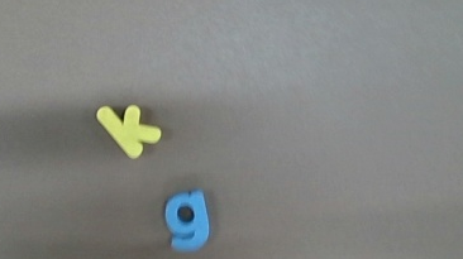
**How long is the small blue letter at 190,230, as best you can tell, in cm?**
3.5 cm.

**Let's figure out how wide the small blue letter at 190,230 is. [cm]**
2.4 cm.

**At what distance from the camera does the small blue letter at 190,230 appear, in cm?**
28.0 cm.

